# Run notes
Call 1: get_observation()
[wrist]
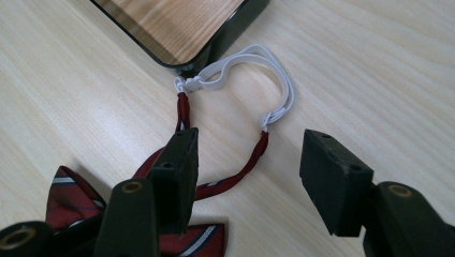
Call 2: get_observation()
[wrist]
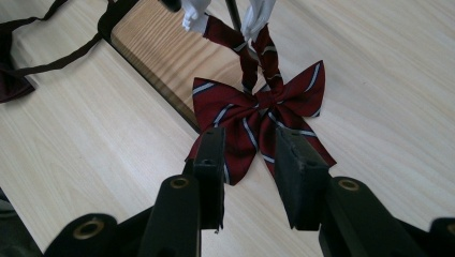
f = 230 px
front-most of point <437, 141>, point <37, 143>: point <437, 141>
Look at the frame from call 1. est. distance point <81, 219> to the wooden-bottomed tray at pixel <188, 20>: 156 mm
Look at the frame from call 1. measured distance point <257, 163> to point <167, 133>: 68 mm
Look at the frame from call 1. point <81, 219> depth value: 157 mm
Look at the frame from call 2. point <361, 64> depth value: 249 mm
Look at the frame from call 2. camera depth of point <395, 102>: 238 mm
